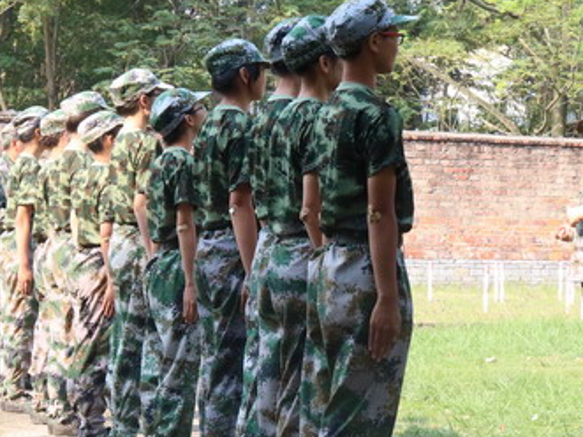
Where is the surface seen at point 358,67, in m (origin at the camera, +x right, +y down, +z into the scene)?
(0.23, -0.52, 5.19)

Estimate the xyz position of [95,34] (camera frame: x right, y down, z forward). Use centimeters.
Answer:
(-387, -365, 2985)

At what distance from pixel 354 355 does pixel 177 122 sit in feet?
8.40

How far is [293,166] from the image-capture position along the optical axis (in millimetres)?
5545

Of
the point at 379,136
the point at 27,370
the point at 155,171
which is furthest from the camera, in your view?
the point at 27,370

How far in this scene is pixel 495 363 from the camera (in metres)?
13.1

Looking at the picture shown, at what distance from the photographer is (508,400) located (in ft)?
34.9

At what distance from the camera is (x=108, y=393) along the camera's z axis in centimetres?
872

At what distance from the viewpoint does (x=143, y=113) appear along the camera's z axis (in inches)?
321

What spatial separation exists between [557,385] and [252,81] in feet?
17.7

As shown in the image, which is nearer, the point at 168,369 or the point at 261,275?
the point at 261,275

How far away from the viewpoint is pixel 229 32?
28968 mm

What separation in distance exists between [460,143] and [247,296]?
18.2 metres

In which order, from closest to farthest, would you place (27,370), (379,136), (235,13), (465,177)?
(379,136) → (27,370) → (465,177) → (235,13)

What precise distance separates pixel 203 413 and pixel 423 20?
24.9 meters

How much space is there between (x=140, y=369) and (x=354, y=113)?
3392 millimetres

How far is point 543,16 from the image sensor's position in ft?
98.0

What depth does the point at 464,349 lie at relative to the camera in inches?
555

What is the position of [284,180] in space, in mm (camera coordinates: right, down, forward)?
(-26, -143, 5653)

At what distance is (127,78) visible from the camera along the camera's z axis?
27.0 ft

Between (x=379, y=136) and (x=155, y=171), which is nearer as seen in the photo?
(x=379, y=136)

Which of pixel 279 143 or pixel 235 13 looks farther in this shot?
pixel 235 13

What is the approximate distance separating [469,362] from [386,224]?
8369 millimetres
